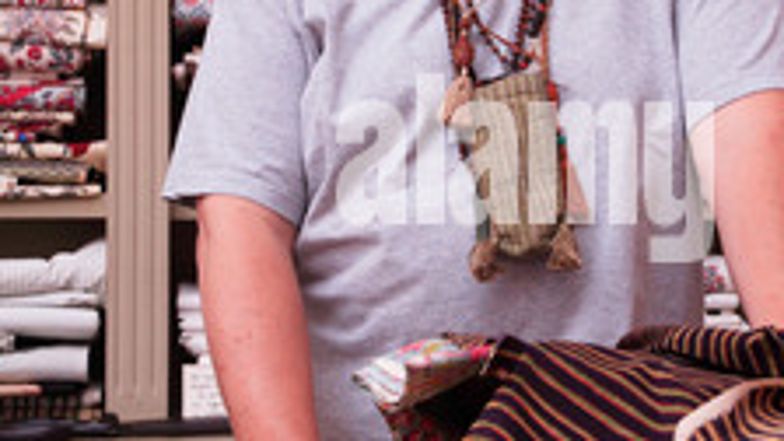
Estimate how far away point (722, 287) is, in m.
2.46
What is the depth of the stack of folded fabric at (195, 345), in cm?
235.4
